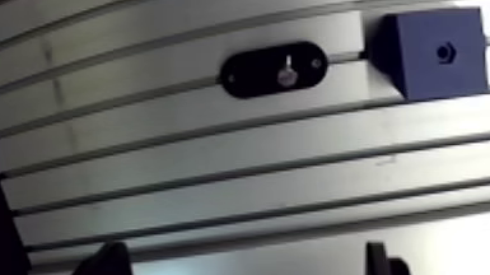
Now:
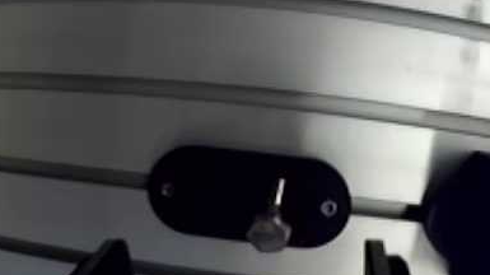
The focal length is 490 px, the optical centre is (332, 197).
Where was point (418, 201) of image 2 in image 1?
[362, 48]
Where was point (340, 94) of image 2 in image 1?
[305, 6]
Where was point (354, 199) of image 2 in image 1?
[328, 56]
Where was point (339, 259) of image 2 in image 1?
[332, 89]
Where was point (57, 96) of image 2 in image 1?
[156, 51]
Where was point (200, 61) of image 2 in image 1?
[230, 11]
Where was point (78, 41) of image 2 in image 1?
[160, 20]
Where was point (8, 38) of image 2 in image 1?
[115, 31]
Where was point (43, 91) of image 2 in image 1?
[147, 51]
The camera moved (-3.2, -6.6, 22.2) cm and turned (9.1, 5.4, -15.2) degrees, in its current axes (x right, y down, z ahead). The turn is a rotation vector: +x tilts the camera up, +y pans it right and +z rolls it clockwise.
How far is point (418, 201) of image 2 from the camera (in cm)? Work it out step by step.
Same point in image 1: (362, 48)
Lens distortion: too large to triangulate
Depth ≈ 25.4 cm
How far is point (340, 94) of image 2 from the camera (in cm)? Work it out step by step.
Same point in image 1: (305, 6)
Lens distortion: too large to triangulate
Depth ≈ 23.9 cm
